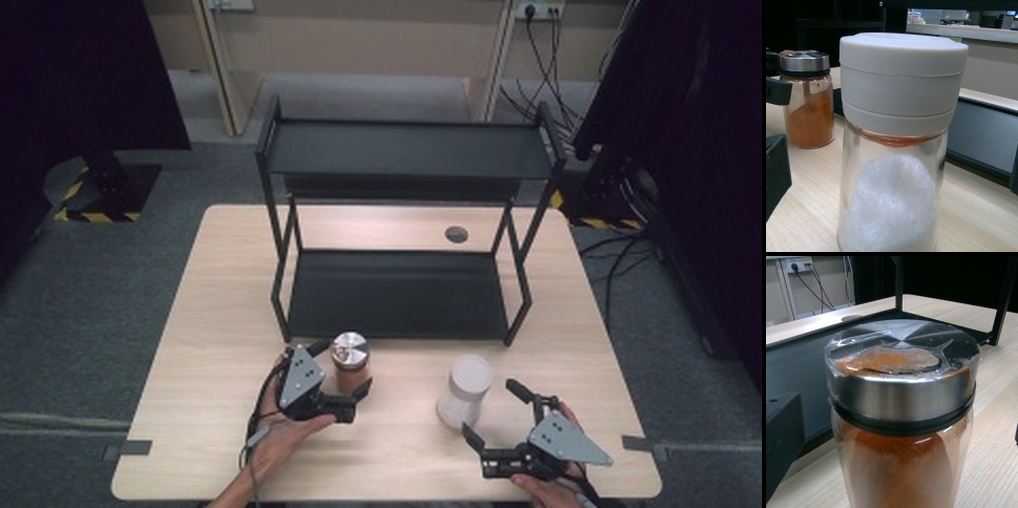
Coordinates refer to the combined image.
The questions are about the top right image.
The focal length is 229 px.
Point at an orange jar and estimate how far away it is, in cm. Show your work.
Position in the image: (809, 99)
Edge pixels: (803, 50), (813, 148)
Apparent size = sqrt((813 - 803)^2 + (148 - 50)^2) = 99 px
Real size: about 11.6 cm
Distance from the camera = focal length * real size / apparent size = 229 * 11.6 / 99 = 26.8 cm
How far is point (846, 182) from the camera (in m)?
0.123
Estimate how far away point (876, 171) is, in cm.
10.7
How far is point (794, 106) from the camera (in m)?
0.260
